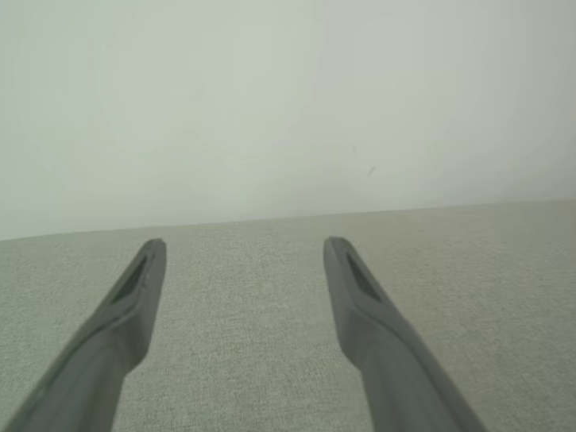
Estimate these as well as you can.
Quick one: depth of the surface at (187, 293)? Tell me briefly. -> The camera is 29.8 cm from the surface at (187, 293).
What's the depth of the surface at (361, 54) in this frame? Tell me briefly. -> Roughly 55.8 cm.
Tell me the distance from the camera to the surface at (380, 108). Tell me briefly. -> The camera is 59.5 cm from the surface at (380, 108).
